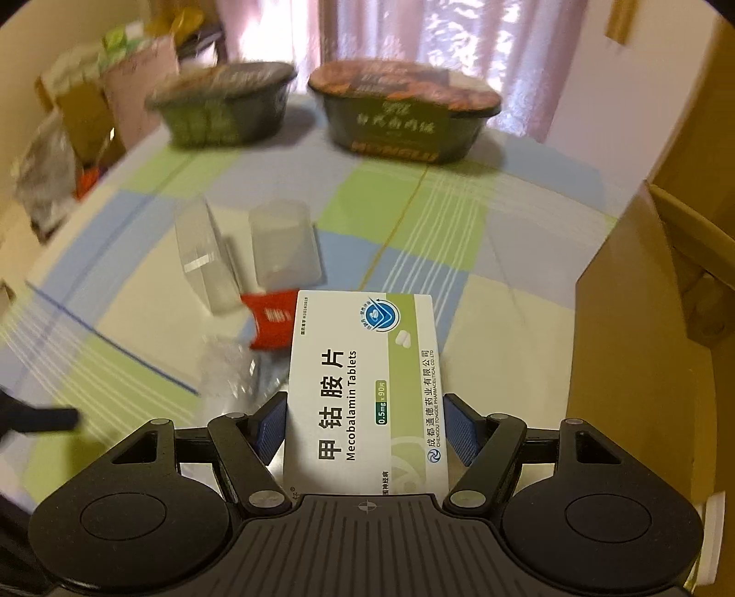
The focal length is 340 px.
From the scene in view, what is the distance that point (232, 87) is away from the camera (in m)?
0.302

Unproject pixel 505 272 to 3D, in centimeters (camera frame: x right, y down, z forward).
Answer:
(12.0, -4.1, 27.8)

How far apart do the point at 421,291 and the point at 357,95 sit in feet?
0.668

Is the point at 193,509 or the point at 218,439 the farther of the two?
the point at 218,439

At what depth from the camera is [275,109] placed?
0.354 metres

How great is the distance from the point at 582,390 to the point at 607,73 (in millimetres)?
801

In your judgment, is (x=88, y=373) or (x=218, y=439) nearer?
(x=218, y=439)

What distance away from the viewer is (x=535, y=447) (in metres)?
0.082

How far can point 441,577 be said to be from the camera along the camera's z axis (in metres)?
0.039

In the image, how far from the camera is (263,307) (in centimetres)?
24.1

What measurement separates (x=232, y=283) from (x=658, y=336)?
273 millimetres

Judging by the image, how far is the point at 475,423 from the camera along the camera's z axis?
0.099 metres

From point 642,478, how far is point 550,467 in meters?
0.147

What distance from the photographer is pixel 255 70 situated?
12.76 inches

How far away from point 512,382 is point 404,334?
0.417ft

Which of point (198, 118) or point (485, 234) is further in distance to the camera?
point (198, 118)

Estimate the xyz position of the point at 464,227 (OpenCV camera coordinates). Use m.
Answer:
(0.093, -0.087, 0.304)

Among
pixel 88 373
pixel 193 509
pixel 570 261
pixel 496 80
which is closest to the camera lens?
pixel 193 509

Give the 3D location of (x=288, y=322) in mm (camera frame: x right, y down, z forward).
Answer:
(-52, 1, 230)

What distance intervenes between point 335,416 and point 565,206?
0.354 metres

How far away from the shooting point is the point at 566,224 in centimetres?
31.3

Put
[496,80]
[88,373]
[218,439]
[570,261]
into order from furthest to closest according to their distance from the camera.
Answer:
[496,80] > [570,261] > [88,373] > [218,439]

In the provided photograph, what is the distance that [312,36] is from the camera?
3.079ft
